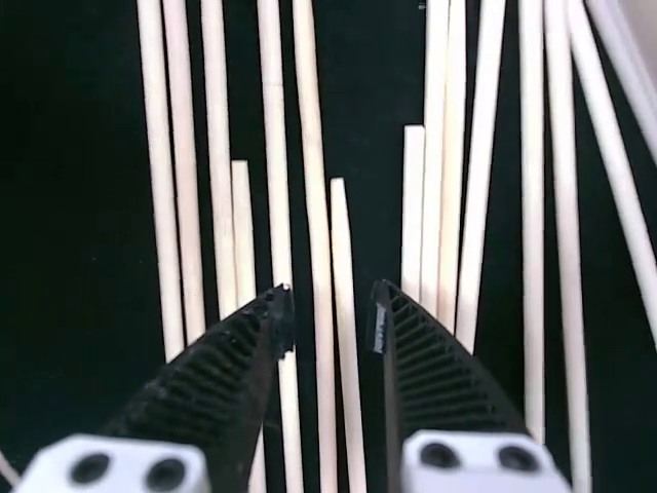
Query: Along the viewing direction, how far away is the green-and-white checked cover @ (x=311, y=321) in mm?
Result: Not in this picture.
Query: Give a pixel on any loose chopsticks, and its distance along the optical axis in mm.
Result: (x=319, y=185), 137 mm
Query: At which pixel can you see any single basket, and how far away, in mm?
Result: Not found.
